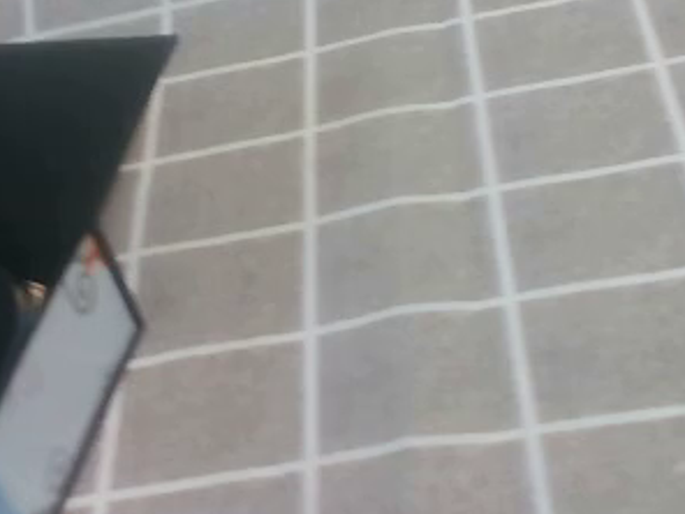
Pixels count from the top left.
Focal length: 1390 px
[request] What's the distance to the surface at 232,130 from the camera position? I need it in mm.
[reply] 409 mm
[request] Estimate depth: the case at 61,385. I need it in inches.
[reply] 12.5 in
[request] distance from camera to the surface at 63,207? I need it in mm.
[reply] 337 mm
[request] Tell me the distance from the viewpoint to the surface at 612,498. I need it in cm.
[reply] 28.8 cm
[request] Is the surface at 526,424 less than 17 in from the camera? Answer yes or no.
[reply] Yes
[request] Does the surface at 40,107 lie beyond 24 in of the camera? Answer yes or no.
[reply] No
